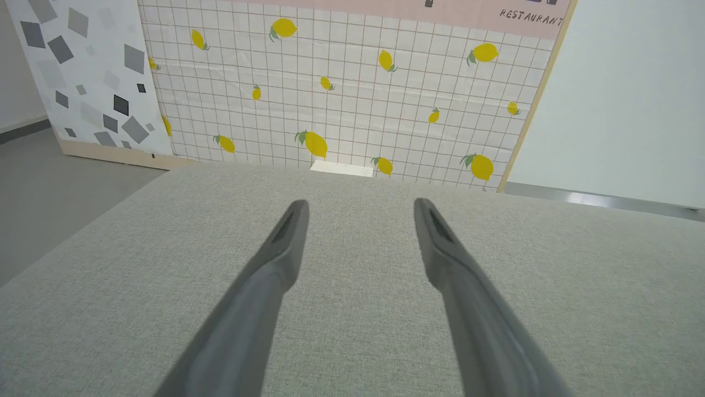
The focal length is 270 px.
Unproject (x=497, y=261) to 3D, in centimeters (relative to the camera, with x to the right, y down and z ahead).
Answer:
(16.2, 8.1, 29.6)

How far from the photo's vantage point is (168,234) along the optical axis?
302 millimetres

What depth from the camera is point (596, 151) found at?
3.337 feet

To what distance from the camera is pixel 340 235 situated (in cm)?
31.2

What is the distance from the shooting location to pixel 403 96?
2.773ft

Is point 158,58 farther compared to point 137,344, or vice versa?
point 158,58

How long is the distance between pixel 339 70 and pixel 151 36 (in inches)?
23.98

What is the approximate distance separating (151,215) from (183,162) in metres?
0.83

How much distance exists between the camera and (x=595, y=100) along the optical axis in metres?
0.93

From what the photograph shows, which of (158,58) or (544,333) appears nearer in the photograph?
(544,333)

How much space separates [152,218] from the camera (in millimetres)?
330

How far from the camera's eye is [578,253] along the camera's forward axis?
320 mm

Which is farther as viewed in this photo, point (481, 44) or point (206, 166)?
point (481, 44)

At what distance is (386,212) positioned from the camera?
363 millimetres

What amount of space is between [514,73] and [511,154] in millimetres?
257

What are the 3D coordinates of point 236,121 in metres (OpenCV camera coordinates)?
(-0.405, -0.234, 0.950)

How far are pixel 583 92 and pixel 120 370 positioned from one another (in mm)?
1316

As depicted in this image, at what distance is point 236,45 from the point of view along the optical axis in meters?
0.82

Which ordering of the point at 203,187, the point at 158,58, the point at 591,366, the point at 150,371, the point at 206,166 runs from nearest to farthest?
the point at 150,371
the point at 591,366
the point at 203,187
the point at 206,166
the point at 158,58

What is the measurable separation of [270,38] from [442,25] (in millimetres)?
496

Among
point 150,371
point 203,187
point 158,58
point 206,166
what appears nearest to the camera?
point 150,371

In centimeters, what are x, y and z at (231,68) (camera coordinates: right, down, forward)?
(-38.3, -38.1, 85.8)

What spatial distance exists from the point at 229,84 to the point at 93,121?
2.014 ft
